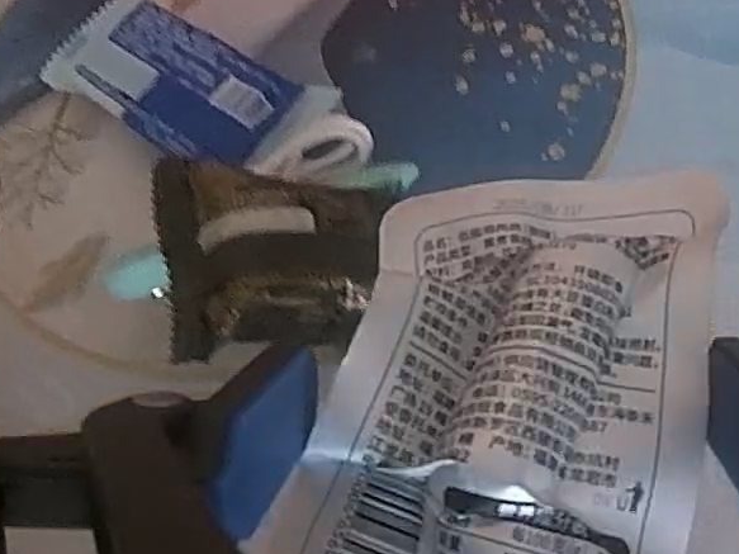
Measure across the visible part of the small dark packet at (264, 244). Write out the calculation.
Real size: about 4.0 cm
Endpoints: (250, 342), (274, 178)
Apparent size = sqrt((274 - 250)^2 + (342 - 178)^2) = 166 px
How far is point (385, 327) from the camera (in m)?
0.147
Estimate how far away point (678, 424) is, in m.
0.131
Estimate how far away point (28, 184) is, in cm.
28.0
